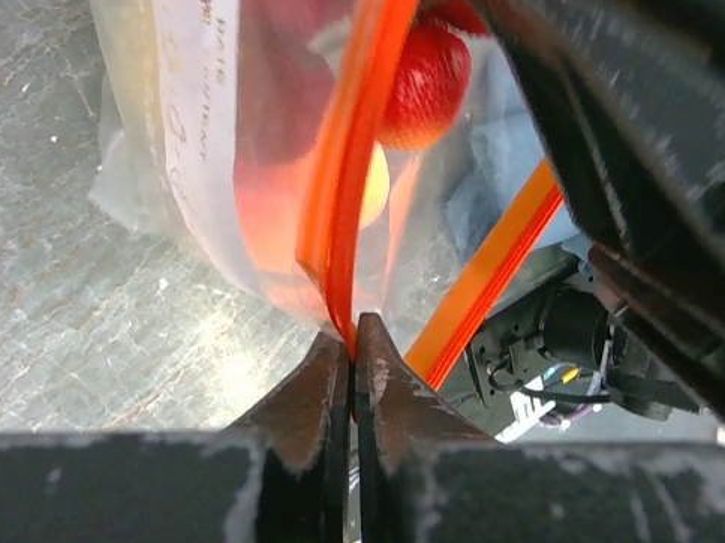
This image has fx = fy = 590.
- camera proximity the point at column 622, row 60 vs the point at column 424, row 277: the point at column 622, row 60
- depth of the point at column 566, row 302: 19 in
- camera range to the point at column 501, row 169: 16 in
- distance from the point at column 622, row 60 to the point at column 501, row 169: 13 in
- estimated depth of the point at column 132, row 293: 13 in
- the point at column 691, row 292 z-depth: 4 in
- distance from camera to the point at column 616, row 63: 4 in
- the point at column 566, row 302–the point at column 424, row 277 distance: 5 in
